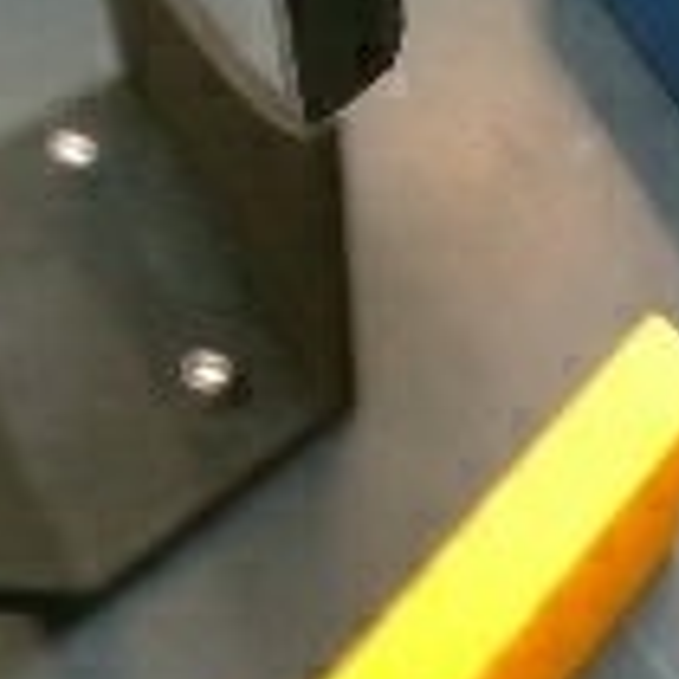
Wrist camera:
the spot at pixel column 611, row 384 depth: 8 in
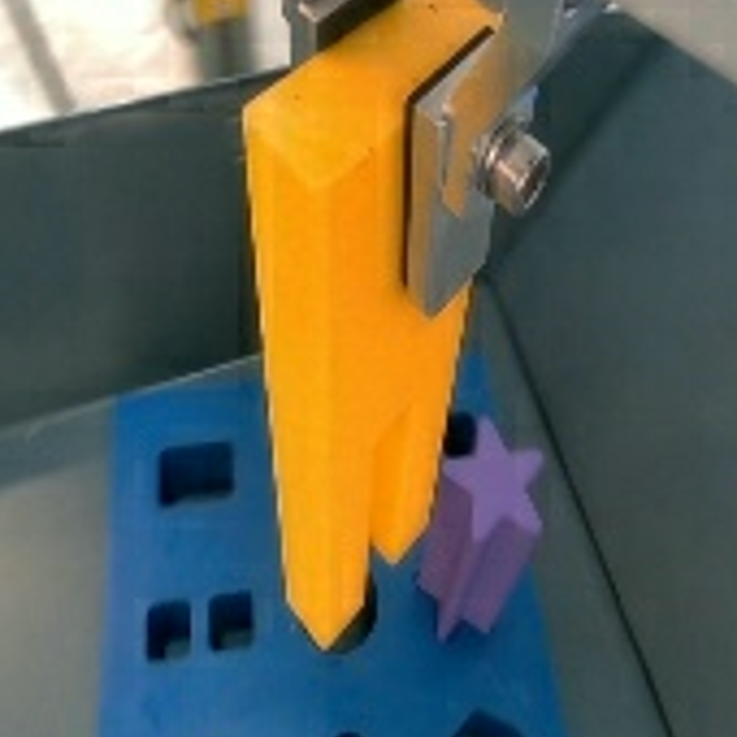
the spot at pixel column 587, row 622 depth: 16 in
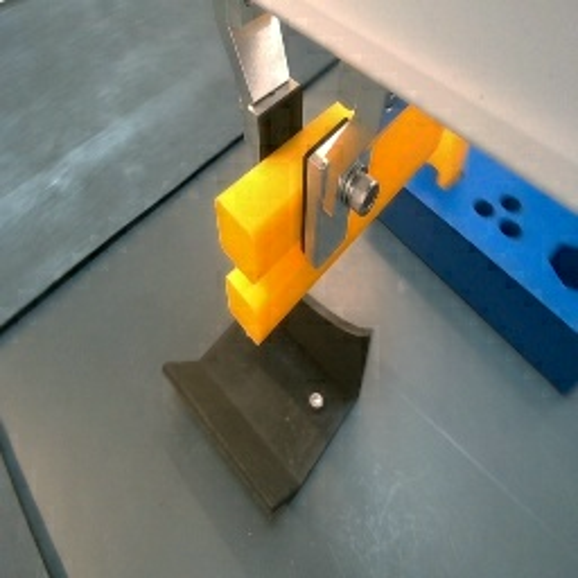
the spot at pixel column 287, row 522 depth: 10 in
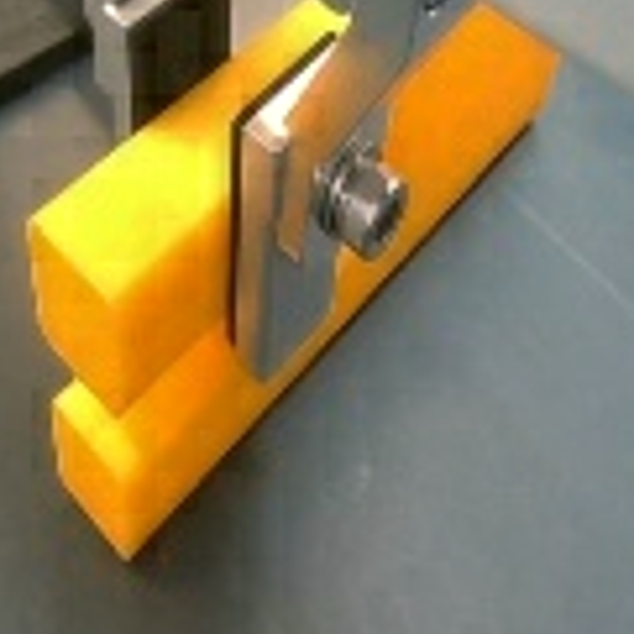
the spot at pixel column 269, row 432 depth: 7 in
